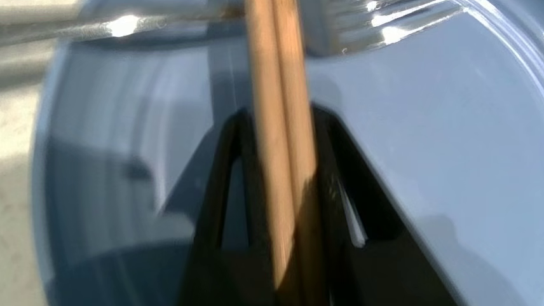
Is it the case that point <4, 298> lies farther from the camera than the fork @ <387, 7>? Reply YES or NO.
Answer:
NO.
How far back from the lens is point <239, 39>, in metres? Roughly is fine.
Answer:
Point <239, 39> sits about 0.15 metres away.
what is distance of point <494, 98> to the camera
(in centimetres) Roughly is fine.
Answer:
Close to 16 centimetres.
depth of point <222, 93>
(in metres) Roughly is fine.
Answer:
Roughly 0.15 metres from the viewpoint.
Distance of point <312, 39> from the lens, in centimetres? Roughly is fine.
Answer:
It's about 15 centimetres away.
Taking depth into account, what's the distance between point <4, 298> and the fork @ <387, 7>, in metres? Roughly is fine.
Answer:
I'd say 0.16 metres.
